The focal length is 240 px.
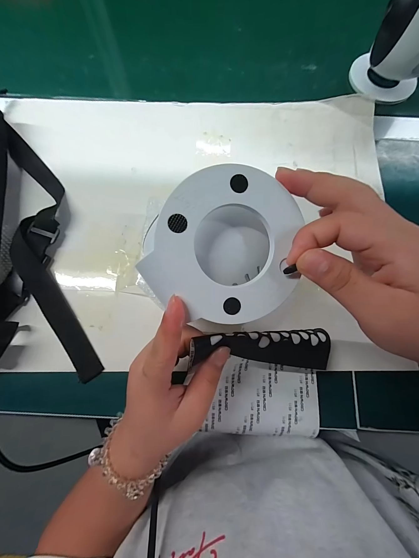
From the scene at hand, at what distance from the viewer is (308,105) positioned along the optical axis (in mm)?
327

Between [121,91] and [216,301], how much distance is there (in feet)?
2.887

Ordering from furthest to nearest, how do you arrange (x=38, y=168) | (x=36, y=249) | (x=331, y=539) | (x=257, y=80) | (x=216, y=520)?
(x=257, y=80)
(x=38, y=168)
(x=36, y=249)
(x=216, y=520)
(x=331, y=539)

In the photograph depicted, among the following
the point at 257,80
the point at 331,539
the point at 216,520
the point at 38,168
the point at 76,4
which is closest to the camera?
the point at 331,539

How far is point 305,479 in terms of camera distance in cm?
20.5

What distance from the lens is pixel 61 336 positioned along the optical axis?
24.8cm

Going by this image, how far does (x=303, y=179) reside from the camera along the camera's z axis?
0.455 feet

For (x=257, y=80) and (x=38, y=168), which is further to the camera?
(x=257, y=80)

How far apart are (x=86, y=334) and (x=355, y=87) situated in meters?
0.484

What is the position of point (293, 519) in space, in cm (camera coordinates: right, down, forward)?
(6.4, 18.5, 18.3)

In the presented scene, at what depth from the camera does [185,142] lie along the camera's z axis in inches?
12.35

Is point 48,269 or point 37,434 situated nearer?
point 48,269

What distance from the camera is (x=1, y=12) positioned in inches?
21.13

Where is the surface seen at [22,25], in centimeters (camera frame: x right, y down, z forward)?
(-43.9, -59.8, 56.0)

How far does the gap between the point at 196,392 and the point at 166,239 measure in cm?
11.3

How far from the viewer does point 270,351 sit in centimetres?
19.5

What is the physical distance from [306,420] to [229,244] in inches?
7.76

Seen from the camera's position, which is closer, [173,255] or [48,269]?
[173,255]

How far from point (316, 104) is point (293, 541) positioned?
0.465m

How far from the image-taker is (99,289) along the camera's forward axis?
0.264 meters

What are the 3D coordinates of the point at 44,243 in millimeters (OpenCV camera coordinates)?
(-182, -40, 263)

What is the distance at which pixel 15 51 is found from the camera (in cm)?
59.3

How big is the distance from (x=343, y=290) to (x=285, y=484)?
0.613 ft
